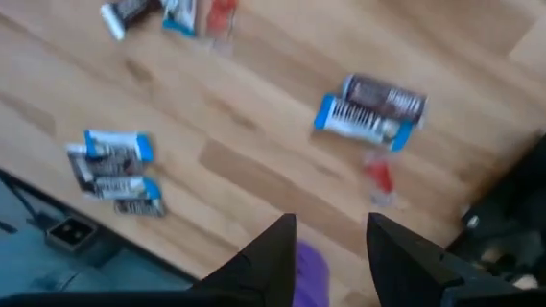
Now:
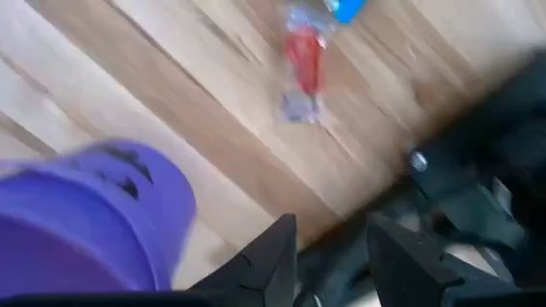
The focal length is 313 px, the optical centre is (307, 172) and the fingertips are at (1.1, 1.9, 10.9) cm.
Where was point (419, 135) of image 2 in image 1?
[471, 200]
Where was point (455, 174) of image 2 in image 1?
[501, 222]
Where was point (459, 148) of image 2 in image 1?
[502, 204]
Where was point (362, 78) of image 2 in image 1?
[419, 176]
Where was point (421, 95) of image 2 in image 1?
[464, 177]
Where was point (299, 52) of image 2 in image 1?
[375, 173]
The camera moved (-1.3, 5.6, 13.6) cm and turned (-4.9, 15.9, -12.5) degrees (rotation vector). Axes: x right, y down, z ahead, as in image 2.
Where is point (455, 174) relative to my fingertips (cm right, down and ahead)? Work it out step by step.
Match in image 1: (501, 222)
Lens distortion: small
With the camera's turn undone = (501, 222) rotated by (4.9, -15.9, 12.5) degrees = (385, 218)
Disparity in x = 385 − 455 = -70 px
Pixels from centre = 385 − 307 = 78 px
Depth = (focal length × move right − pixels from centre × move ahead) / disparity = (313 × (-1.3) − 78 × 13.6) / (-70) = (-406.9 − 1060.8) / (-70) = -1467.7 / (-70) = 21.0 cm
Right of the camera = (x − centre x) × depth / focal length = (455 − 307) × 21.0 / 313 = 9.9 cm
Down from the camera = (y − centre y) × depth / focal length = (174 − 172) × 21.0 / 313 = 0.1 cm
From the fingertips = (right, down, depth) − fingertips = (9.9, 0.1, 21.0) − (1.1, 1.9, 10.9) = (8.8, -1.8, 10.1) cm
If I closed now, would that point be between the fingertips? no
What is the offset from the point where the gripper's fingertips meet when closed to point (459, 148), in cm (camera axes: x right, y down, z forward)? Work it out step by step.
Match in image 1: (502, 204)
Lens distortion: small
With the camera's turn undone = (502, 204) rotated by (4.9, -15.9, 12.5) degrees = (389, 203)
Disparity in x = 389 − 459 = -70 px
Pixels from centre = 389 − 307 = 82 px
Depth = (focal length × move right − pixels from centre × move ahead) / disparity = (313 × (-1.3) − 82 × 13.6) / (-70) = (-406.9 − 1115.2) / (-70) = -1522.1 / (-70) = 21.7 cm
Right of the camera = (x − centre x) × depth / focal length = (459 − 307) × 21.7 / 313 = 10.5 cm
Down from the camera = (y − centre y) × depth / focal length = (148 − 172) × 21.7 / 313 = -1.7 cm
From the fingertips = (right, down, depth) − fingertips = (10.5, -1.7, 21.7) − (1.1, 1.9, 10.9) = (9.4, -3.6, 10.8) cm
If I closed now, would that point be between the fingertips? no
